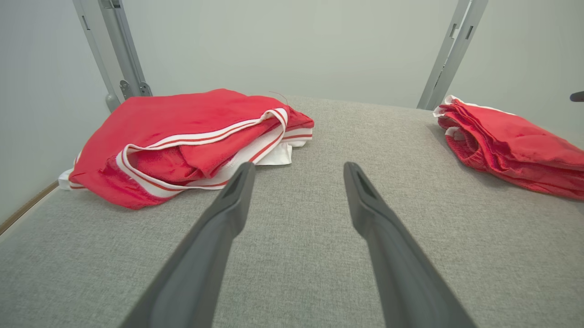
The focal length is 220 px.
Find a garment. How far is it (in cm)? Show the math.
Location: (171, 145)
Edge pixels: (73, 168), (298, 112)
Size in pixels = √((298 - 73)² + (168 - 112)²) = 232 px
True size ≈ 23.3 cm
Distance from the camera = focal length × true size / size in pixels = 220 × 23.3 / 232 = 22.1 cm
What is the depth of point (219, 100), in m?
0.315
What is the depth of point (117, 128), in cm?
24.6
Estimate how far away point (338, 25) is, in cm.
63.8
